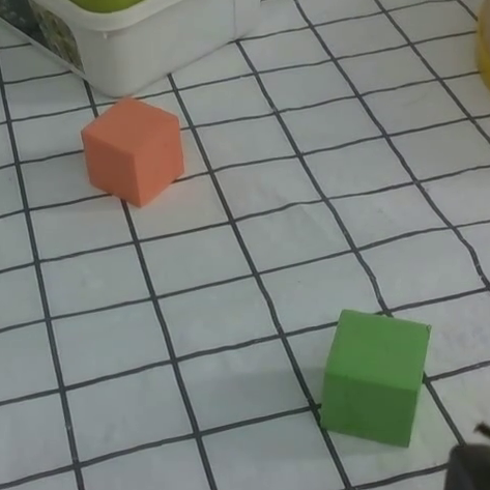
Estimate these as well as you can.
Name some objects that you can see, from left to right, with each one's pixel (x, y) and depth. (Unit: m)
1. orange cube: [134, 150]; 0.445 m
2. green cube: [374, 370]; 0.339 m

